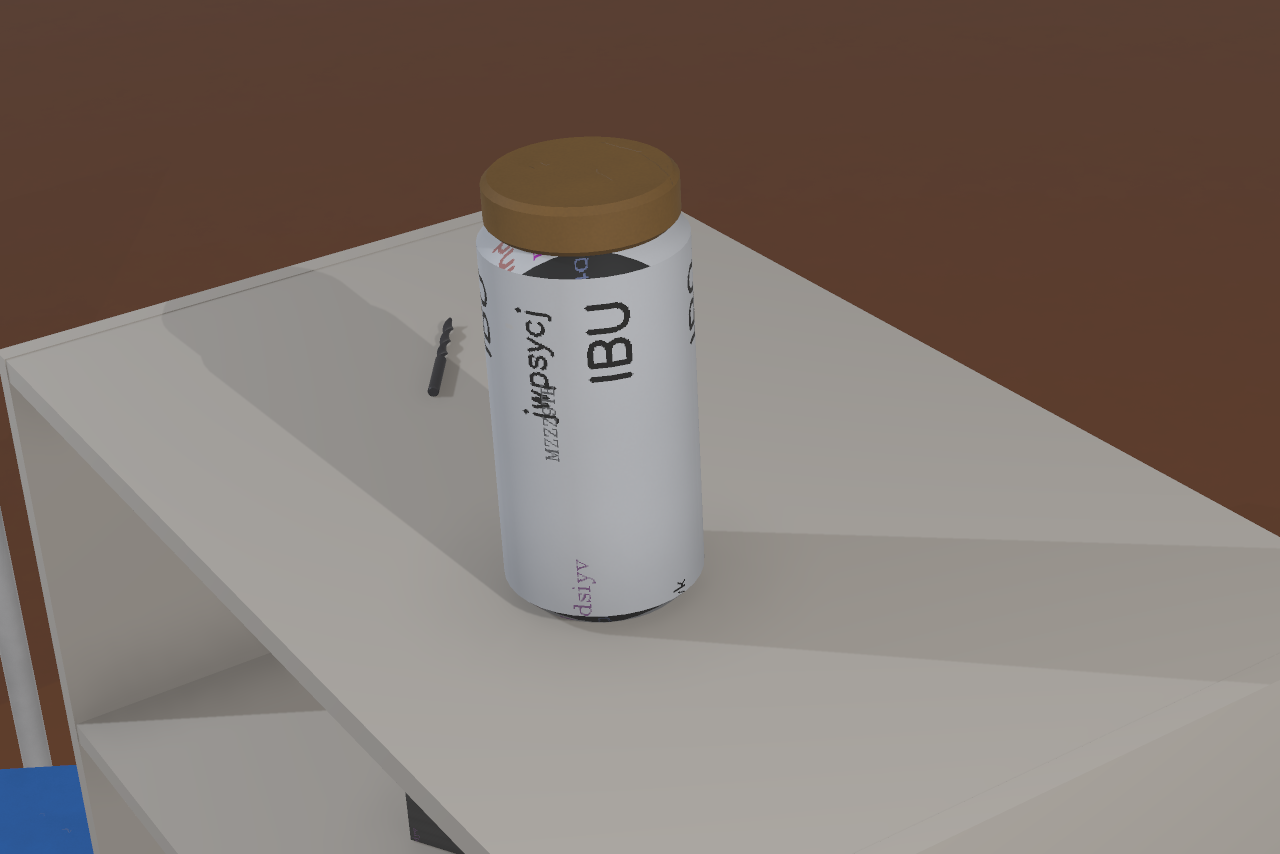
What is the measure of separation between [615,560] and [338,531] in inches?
4.64

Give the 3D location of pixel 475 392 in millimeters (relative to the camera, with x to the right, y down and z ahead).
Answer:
(-60, -13, 868)

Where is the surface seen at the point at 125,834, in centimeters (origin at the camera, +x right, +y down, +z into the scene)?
(-22.2, 17.6, 102.6)

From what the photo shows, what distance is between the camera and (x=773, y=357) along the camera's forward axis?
882mm

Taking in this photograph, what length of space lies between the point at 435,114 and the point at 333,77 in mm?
306

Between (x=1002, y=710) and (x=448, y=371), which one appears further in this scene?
(x=448, y=371)

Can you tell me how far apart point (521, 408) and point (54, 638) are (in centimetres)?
36.0

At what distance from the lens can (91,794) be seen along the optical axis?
1.01 m

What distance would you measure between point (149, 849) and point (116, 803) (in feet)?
0.10

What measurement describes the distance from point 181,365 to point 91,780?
0.691 feet

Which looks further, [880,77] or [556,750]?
[880,77]

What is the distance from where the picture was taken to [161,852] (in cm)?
104.0

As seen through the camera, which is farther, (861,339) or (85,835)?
(85,835)

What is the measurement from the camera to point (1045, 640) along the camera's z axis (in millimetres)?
707

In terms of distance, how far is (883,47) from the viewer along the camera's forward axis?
4.48 m

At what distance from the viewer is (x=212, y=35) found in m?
4.73

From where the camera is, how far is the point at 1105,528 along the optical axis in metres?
0.76

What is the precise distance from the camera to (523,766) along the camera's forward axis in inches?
26.15

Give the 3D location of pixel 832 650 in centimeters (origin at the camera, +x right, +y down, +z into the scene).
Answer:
(5.7, 6.6, 70.8)

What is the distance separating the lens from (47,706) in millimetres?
2668

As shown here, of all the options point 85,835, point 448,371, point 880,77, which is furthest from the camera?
point 880,77

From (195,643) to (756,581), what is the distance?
0.35 metres

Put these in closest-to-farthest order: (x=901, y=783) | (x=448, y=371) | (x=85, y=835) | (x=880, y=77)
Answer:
(x=901, y=783) < (x=448, y=371) < (x=85, y=835) < (x=880, y=77)
